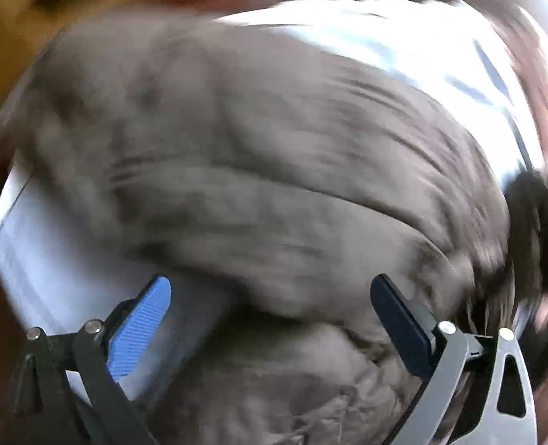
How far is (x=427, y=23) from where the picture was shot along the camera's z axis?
0.252m

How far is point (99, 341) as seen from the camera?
5.7 centimetres

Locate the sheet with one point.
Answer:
(53, 271)

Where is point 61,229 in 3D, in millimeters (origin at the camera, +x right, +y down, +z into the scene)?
(-165, 9, 139)

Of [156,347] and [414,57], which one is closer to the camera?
[156,347]

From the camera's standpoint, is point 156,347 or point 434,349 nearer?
point 434,349

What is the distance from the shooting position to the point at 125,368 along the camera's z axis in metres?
0.062

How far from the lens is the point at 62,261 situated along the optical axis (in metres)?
0.140

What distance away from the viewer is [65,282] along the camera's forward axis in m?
0.141

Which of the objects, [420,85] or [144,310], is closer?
[144,310]

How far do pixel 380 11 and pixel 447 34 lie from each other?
0.641 ft

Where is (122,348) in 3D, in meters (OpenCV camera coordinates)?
(-0.050, 0.043, 0.063)

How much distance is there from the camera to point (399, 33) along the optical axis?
0.220 m

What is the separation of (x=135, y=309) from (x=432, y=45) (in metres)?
0.445

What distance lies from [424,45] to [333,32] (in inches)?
6.49

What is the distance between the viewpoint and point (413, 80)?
22.8 cm

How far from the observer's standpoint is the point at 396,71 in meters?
0.221

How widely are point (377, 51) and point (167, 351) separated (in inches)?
14.40

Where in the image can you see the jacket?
[261,175]
